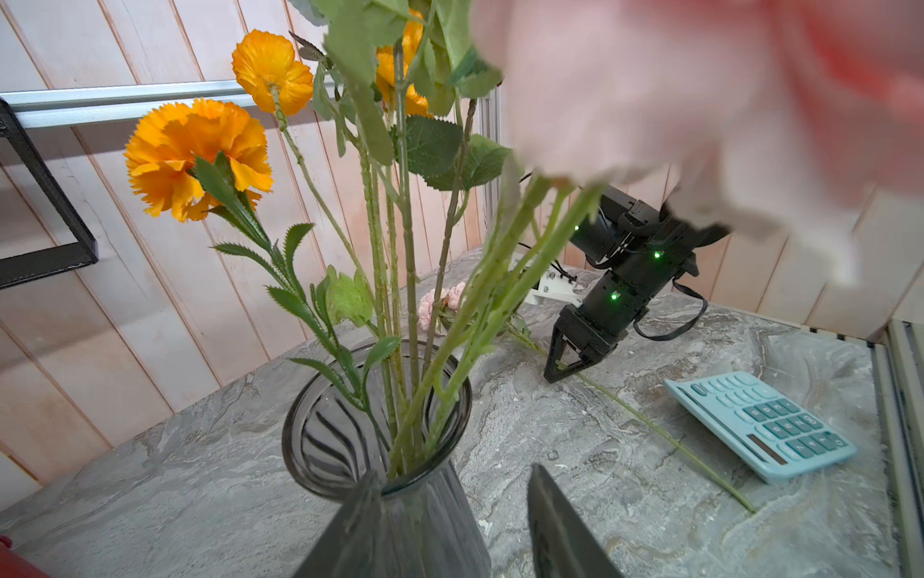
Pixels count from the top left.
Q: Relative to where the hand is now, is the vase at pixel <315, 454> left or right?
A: Left, judging by the image.
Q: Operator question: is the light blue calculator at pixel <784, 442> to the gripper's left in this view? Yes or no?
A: No.
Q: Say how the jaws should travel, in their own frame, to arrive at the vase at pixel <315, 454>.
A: Move the gripper 0.069 meters left, 0.051 meters down and 0.048 meters forward.
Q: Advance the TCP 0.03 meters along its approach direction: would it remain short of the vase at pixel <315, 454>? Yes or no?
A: Yes.
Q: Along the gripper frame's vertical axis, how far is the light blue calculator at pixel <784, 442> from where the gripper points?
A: Go 0.181 meters down.
